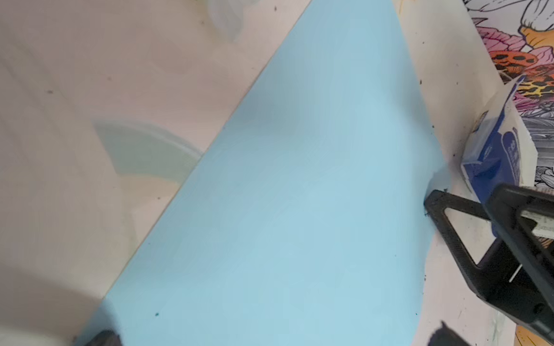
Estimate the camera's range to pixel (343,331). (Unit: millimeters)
184 millimeters
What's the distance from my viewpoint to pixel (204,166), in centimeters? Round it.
11 centimeters
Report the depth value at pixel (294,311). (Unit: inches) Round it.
6 inches
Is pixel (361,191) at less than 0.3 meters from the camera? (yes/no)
yes
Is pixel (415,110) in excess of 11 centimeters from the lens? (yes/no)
yes
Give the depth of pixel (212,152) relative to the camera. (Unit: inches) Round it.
5 inches
